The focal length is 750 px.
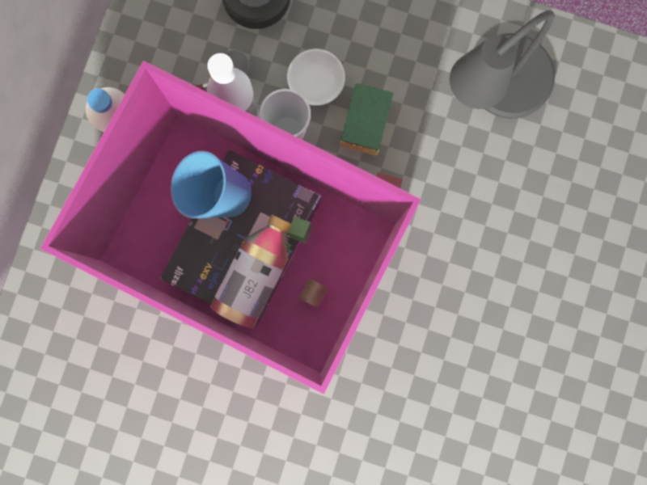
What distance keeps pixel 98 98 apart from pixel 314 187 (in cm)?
33.2

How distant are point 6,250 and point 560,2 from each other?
1402 millimetres

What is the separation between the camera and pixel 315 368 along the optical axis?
1.093 metres

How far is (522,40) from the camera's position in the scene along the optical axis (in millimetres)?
1131

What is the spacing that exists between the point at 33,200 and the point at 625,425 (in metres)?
1.228

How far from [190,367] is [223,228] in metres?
0.214

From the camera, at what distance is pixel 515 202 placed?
1123mm

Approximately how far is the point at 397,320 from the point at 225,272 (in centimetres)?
26.4

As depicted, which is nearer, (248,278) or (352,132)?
(248,278)

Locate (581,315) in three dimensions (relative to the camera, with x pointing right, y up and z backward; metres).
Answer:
(0.383, -0.108, -1.107)

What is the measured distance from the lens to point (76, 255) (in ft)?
3.202

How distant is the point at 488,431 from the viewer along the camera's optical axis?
108.8 cm

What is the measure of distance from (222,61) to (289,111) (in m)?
0.218

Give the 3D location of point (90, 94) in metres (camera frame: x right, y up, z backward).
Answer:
(-0.309, 0.197, -0.989)

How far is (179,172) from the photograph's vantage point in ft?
3.273

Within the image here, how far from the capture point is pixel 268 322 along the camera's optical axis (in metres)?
1.099

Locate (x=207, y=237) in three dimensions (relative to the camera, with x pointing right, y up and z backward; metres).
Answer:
(-0.164, 0.007, -1.052)

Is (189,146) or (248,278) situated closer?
(248,278)

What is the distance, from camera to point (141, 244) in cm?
111.0

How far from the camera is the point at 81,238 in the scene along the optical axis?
38.74 inches
